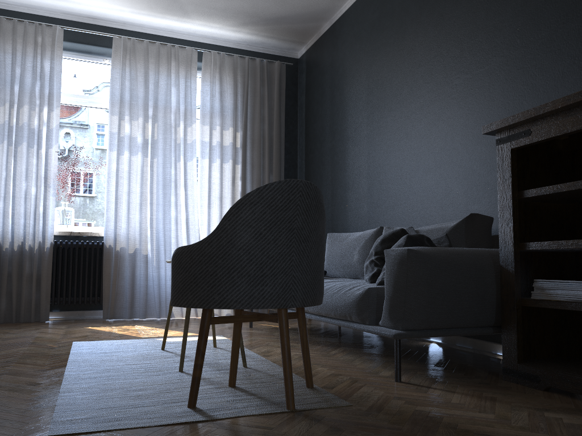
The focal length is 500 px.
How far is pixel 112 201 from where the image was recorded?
4847 millimetres

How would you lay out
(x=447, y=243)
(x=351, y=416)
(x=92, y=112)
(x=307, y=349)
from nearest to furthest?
(x=351, y=416)
(x=307, y=349)
(x=447, y=243)
(x=92, y=112)

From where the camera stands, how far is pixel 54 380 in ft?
7.24

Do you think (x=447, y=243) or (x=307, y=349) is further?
(x=447, y=243)

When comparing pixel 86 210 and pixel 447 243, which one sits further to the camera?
pixel 86 210

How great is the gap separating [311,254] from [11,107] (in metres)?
3.93

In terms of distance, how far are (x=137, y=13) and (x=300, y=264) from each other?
4168 millimetres

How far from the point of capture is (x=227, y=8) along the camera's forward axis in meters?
4.87

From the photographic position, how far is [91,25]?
508 centimetres

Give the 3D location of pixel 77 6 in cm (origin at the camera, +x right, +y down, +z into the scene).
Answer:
(-205, -212, 485)

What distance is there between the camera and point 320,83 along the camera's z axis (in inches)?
208

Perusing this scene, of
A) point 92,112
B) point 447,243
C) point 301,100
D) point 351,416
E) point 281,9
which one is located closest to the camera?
point 351,416

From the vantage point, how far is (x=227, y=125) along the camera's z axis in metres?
5.30

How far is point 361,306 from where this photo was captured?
246 centimetres

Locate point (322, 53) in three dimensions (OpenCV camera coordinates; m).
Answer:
(0.33, -1.81, 5.27)

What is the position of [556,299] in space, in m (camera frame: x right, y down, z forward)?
(1.08, 0.30, 2.05)

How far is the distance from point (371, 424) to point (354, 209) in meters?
3.01

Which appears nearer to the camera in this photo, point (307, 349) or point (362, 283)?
point (307, 349)

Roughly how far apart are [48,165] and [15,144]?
1.05 ft

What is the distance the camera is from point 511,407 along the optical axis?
5.94 ft

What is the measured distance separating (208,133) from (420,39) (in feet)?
8.00

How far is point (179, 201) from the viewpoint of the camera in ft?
16.5

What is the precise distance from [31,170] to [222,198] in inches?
70.1
